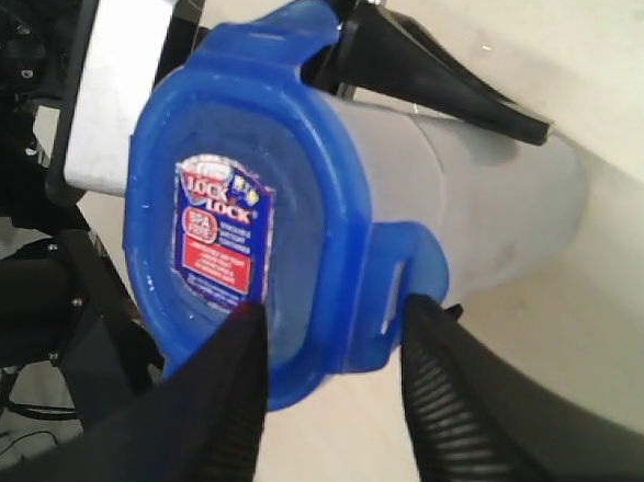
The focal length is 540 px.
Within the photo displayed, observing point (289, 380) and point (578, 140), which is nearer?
point (289, 380)

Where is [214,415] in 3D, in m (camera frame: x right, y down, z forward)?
(-0.014, 0.023, 0.073)

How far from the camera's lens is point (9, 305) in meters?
0.385

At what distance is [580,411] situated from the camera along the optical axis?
0.238 m

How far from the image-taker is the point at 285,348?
117mm

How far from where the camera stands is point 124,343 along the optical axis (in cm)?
42.0

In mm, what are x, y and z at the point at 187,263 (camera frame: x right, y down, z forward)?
(-35, 6, 142)

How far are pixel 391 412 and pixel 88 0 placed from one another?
260 mm

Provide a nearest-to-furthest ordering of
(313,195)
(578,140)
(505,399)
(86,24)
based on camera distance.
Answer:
(505,399) → (313,195) → (86,24) → (578,140)

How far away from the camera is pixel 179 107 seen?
133mm

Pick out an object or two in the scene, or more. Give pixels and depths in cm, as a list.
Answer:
- container (477, 213): 15.1 cm
- lid (225, 224): 12.9 cm

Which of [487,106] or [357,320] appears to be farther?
[487,106]

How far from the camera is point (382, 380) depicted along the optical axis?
1.058 feet

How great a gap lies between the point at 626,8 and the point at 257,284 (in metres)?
0.220

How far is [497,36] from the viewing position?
0.275 meters

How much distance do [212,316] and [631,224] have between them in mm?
191

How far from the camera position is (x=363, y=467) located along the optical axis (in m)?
0.333
